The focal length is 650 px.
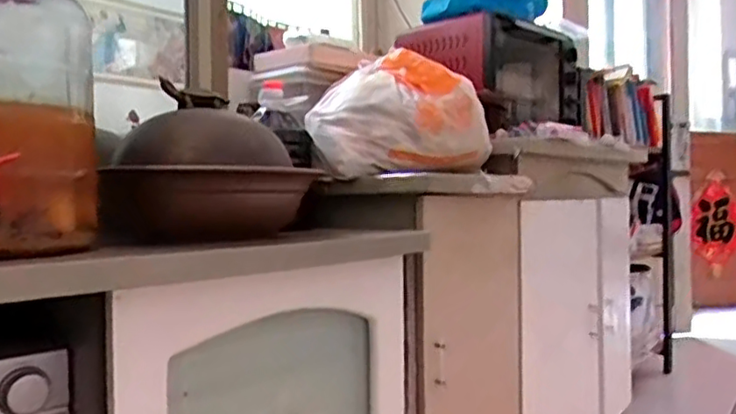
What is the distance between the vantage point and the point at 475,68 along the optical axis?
1.563m

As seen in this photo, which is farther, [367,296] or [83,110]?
[367,296]

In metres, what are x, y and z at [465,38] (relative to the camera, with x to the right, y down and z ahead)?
(0.226, -0.390, 1.504)

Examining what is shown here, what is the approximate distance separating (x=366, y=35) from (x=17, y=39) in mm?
1368

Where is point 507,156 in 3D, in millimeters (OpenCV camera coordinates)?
(290, -105, 1349)

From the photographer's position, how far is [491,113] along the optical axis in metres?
1.397

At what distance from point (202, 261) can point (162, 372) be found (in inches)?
5.62

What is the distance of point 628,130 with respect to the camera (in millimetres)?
2713

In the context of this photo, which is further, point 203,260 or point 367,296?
point 367,296

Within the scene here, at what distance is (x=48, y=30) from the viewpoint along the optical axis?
68.1 cm

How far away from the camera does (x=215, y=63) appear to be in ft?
3.907

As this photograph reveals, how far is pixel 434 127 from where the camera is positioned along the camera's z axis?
114.3 cm

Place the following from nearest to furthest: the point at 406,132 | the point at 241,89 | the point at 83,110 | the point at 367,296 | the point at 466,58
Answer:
the point at 83,110, the point at 367,296, the point at 406,132, the point at 241,89, the point at 466,58

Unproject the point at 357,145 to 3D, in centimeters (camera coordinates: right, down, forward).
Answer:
(-1.8, -10.8, 113.8)

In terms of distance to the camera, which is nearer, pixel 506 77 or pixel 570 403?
pixel 570 403

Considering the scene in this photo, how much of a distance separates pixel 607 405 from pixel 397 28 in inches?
45.96

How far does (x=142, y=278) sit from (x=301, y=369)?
31.8 cm

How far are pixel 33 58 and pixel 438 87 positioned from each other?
0.794 m

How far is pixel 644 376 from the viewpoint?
8.189 ft

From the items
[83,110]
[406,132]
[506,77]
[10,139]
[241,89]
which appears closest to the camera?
[10,139]

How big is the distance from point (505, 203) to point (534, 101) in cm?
78.5

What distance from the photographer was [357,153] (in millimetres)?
1143

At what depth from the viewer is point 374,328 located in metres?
1.044
